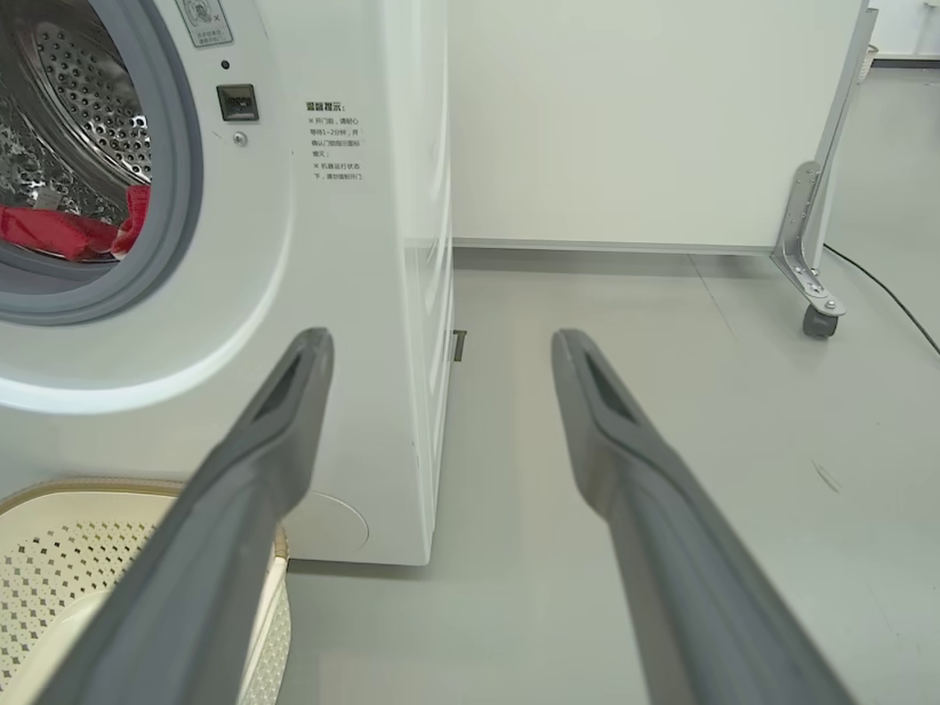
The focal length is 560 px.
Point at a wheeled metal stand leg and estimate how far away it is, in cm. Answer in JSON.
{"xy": [818, 325], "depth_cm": 84.8}
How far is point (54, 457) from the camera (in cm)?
50.0
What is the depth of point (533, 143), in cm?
90.9
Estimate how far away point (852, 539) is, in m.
0.58
